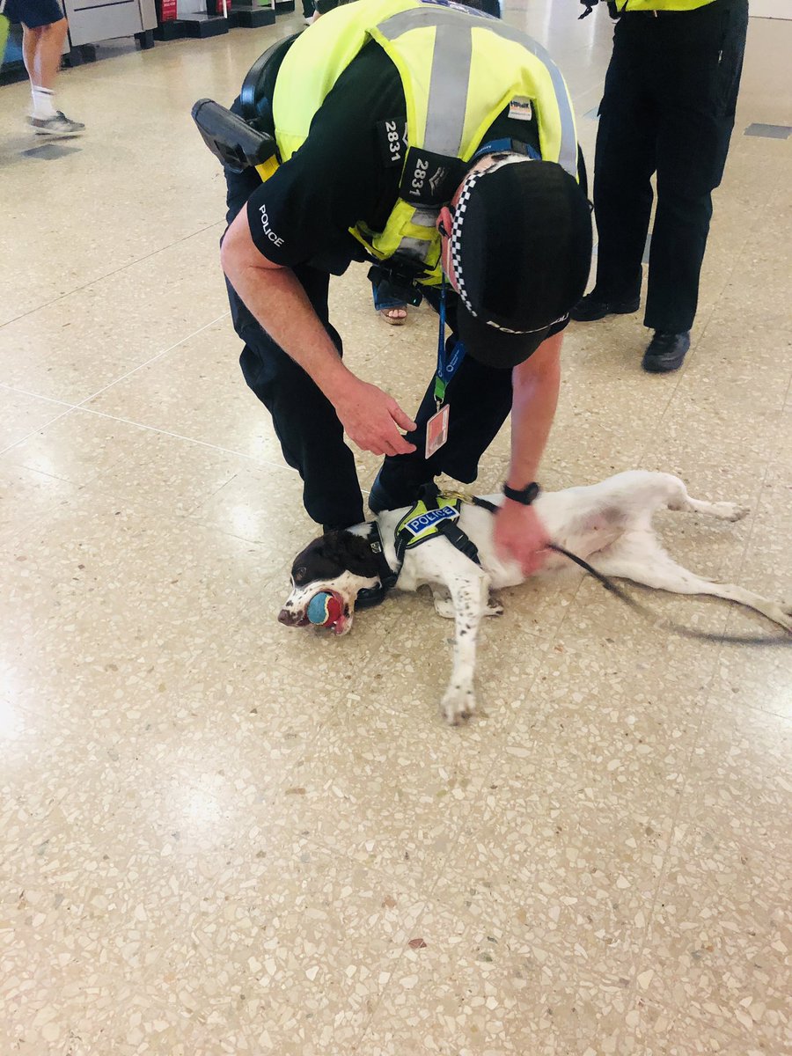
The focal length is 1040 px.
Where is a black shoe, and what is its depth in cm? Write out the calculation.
Location: (601, 307)
Endpoints: (569, 312), (640, 303)
Apparent span = √((640 - 569)² + (312 - 303)²) = 72 px
Physical span ≈ 18.6 cm
Distance from the camera = focal length × physical span / apparent span = 1040 × 18.6 / 72 = 268.7 cm
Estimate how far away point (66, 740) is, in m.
1.623
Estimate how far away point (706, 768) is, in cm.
158.1
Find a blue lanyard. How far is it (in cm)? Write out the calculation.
Location: (442, 359)
Endpoints: (438, 410), (444, 275)
Apparent span = √((444 - 438)² + (410 - 275)²) = 135 px
Physical span ≈ 21.2 cm
Distance from the camera = focal length × physical span / apparent span = 1040 × 21.2 / 135 = 163.3 cm
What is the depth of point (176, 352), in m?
2.572
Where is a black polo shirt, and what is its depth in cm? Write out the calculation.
Location: (340, 171)
Endpoints: (254, 241), (460, 83)
Apparent span = √((460 - 254)² + (241 - 83)²) = 260 px
Physical span ≈ 33.6 cm
Distance from the camera = focal length × physical span / apparent span = 1040 × 33.6 / 260 = 134.4 cm
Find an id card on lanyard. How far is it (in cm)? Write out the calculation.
Location: (442, 384)
Endpoints: (429, 458), (443, 275)
Apparent span = √((443 - 429)² + (458 - 275)²) = 184 px
Physical span ≈ 29.0 cm
Distance from the camera = focal length × physical span / apparent span = 1040 × 29.0 / 184 = 163.9 cm
